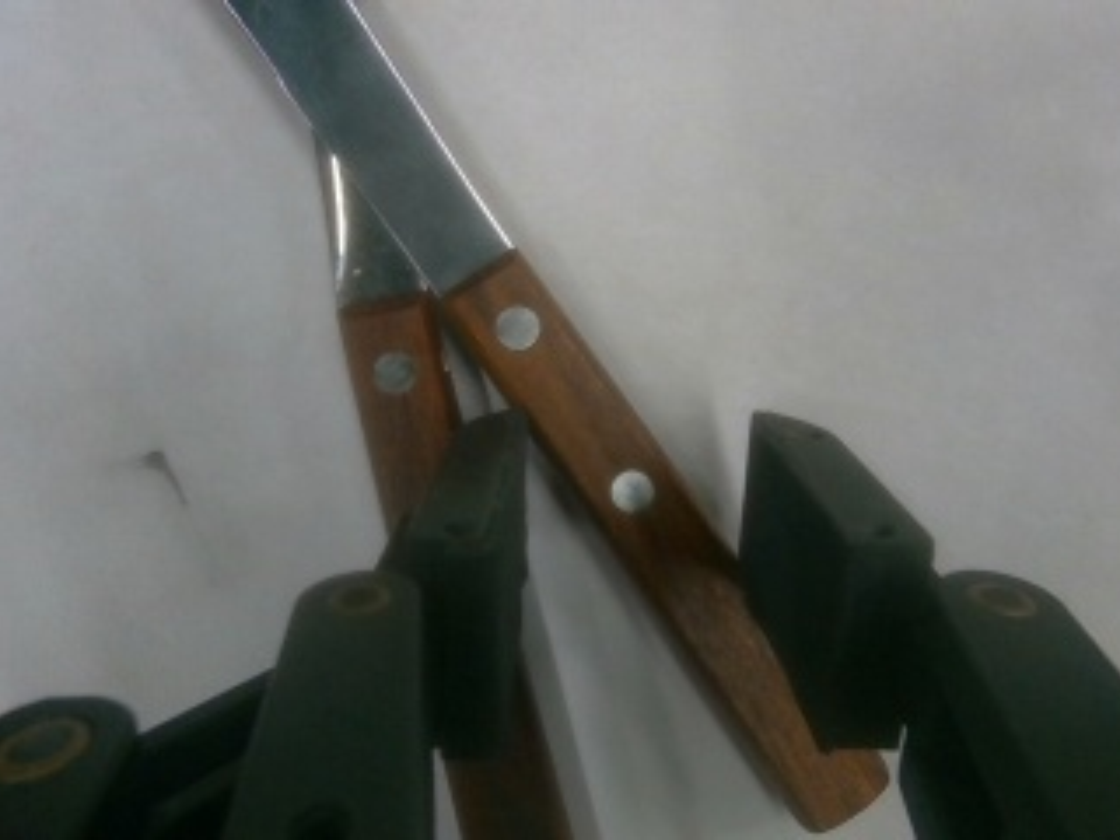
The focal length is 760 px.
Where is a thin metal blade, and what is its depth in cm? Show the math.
Position in the image: (344, 50)
Opposite edges: (332, 150), (410, 97)
Span in the image = √((410 − 332)² + (150 − 97)²) = 94 px
Physical span ≈ 1.2 cm
Distance = focal length × physical span ÷ span in the image = 760 × 1.2 ÷ 94 = 9.7 cm
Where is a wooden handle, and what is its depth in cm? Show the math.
Position in the image: (530, 351)
Opposite edges: (629, 570), (704, 518)
Span in the image = √((704 − 629)² + (570 − 518)²) = 91 px
Physical span ≈ 1.1 cm
Distance = focal length × physical span ÷ span in the image = 760 × 1.1 ÷ 91 = 9.2 cm
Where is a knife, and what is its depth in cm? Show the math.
Position in the image: (733, 663)
Opposite edges: (530, 415), (599, 367)
Span in the image = √((599 − 530)² + (415 − 367)²) = 84 px
Physical span ≈ 1.0 cm
Distance = focal length × physical span ÷ span in the image = 760 × 1.0 ÷ 84 = 9.0 cm
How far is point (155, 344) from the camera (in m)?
0.113
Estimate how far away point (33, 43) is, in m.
0.108
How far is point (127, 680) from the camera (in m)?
0.118
